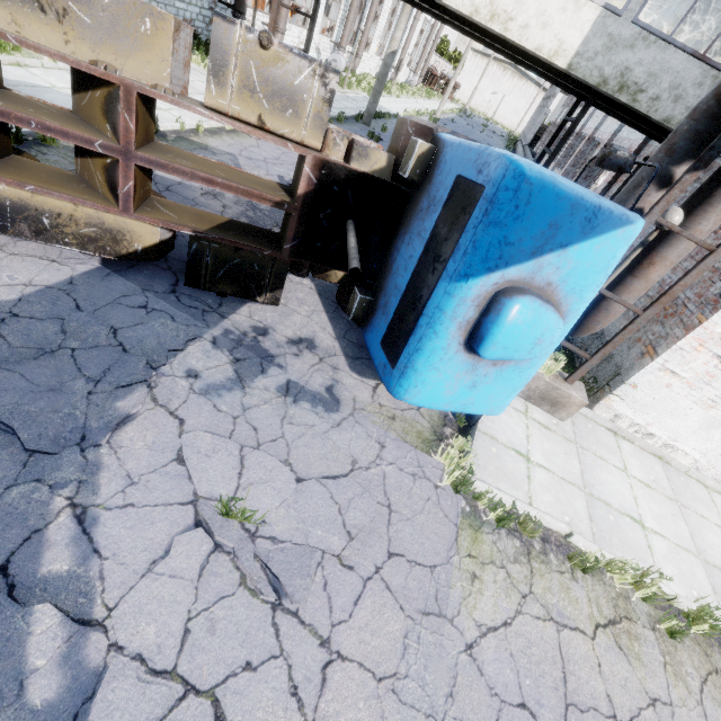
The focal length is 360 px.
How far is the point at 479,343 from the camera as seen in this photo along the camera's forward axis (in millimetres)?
3775

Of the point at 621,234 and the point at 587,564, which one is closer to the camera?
the point at 621,234

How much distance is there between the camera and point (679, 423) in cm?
672

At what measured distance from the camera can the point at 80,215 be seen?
4.46 metres

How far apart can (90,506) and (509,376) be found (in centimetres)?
447

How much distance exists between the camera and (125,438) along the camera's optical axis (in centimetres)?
348

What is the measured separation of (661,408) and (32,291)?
989 centimetres

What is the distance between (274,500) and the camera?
142 inches

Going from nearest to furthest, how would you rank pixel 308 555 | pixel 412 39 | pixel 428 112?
pixel 308 555 < pixel 428 112 < pixel 412 39

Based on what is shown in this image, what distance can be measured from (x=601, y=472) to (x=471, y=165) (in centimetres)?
537

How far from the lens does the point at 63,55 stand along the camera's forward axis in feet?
11.4

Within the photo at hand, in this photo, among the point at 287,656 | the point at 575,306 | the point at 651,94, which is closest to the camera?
the point at 287,656

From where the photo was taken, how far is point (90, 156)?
442cm

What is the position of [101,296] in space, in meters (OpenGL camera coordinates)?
(-3.26, 0.80, -4.54)

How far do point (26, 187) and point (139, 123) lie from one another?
1442 millimetres

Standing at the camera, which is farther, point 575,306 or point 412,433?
point 412,433

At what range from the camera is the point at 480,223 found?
3.40 meters

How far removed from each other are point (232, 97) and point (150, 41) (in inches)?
35.7

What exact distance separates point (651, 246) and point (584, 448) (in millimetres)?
3492

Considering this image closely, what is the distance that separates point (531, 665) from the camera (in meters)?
3.47

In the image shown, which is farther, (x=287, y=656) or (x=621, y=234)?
(x=621, y=234)

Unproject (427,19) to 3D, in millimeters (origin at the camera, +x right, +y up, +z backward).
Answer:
(8449, 42953, -45438)

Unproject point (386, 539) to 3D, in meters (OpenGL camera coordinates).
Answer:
(0.28, -1.88, -3.79)
